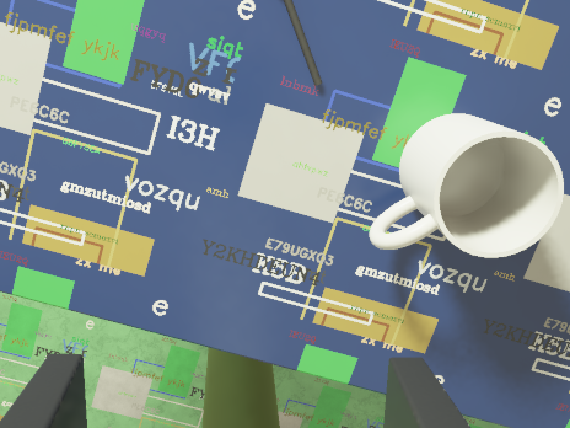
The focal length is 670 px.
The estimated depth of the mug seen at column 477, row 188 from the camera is 18 inches.
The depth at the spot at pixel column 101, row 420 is 57 inches.
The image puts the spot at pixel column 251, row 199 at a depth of 18 inches.
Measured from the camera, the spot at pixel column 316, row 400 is 58 inches away.
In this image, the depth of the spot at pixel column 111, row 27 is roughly 16 inches.
